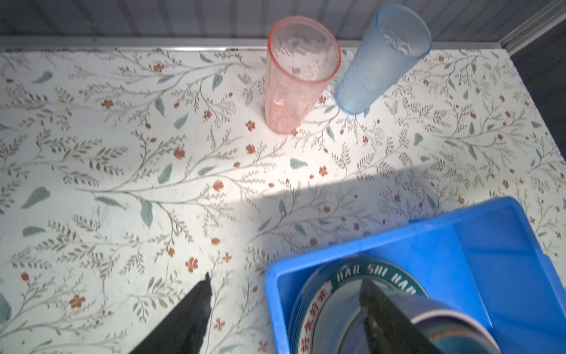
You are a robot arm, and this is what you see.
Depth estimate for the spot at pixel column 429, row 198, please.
Roughly 365 millimeters.
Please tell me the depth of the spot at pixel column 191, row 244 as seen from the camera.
The depth is 272 millimeters.
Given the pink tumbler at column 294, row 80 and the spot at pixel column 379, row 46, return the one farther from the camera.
It's the spot at pixel column 379, row 46.
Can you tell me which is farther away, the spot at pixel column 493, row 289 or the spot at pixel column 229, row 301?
Looks like the spot at pixel column 493, row 289.
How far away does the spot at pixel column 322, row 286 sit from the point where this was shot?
About 242 millimeters from the camera.
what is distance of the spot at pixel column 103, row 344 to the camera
Roughly 228 millimeters.
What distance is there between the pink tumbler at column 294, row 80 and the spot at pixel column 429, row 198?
My estimate is 329 millimeters.
